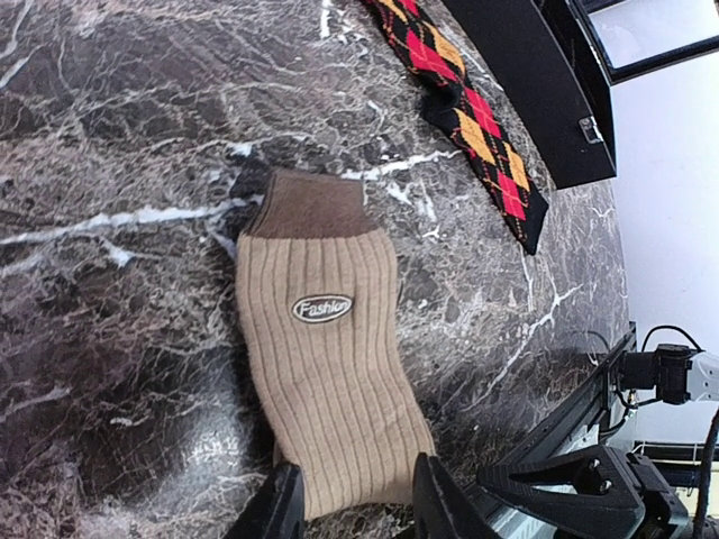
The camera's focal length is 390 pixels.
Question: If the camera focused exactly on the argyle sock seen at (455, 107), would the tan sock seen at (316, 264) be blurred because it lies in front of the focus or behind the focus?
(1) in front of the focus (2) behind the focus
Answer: 1

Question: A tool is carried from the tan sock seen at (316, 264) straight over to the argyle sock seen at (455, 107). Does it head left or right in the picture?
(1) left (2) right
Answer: 2

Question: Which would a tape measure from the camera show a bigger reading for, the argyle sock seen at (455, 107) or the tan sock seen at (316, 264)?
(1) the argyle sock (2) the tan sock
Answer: 1

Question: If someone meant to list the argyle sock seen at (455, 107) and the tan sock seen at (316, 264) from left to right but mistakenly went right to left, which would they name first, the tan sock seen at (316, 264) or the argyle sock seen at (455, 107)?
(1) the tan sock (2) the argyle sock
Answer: 2

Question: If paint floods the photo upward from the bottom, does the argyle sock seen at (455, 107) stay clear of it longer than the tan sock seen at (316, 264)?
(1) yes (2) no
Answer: 1

